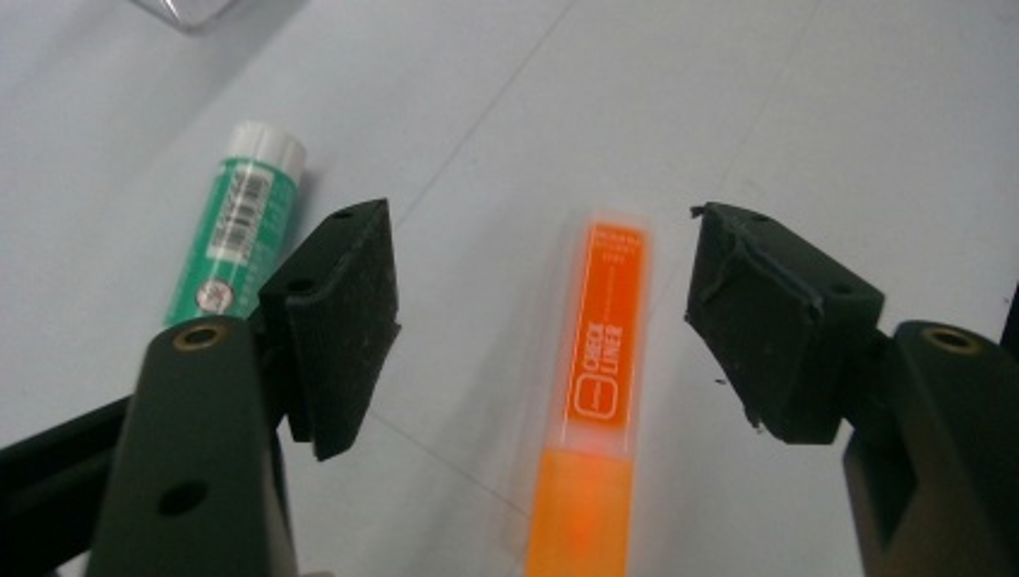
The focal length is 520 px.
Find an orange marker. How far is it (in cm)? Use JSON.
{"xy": [585, 474], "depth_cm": 14.4}
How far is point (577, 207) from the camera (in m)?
0.191
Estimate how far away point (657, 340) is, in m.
0.175
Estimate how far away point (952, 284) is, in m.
0.186
